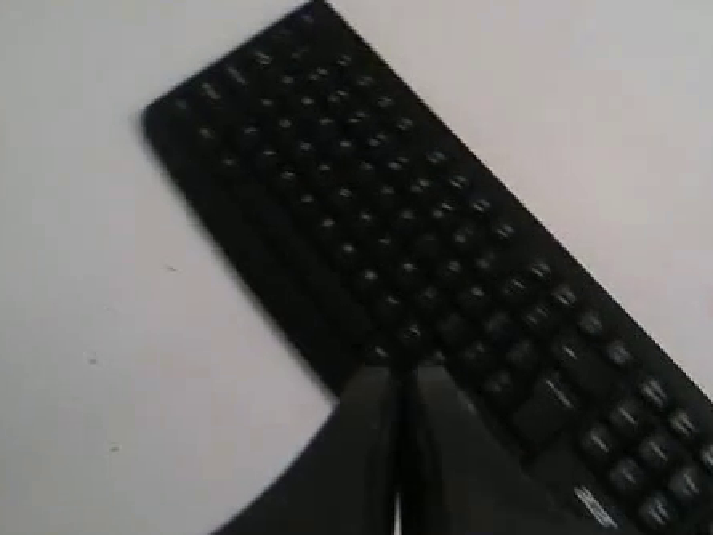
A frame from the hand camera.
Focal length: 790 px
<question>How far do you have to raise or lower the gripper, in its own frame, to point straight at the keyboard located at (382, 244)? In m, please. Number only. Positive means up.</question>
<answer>-0.074</answer>
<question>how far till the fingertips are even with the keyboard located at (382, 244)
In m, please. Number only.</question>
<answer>0.294</answer>
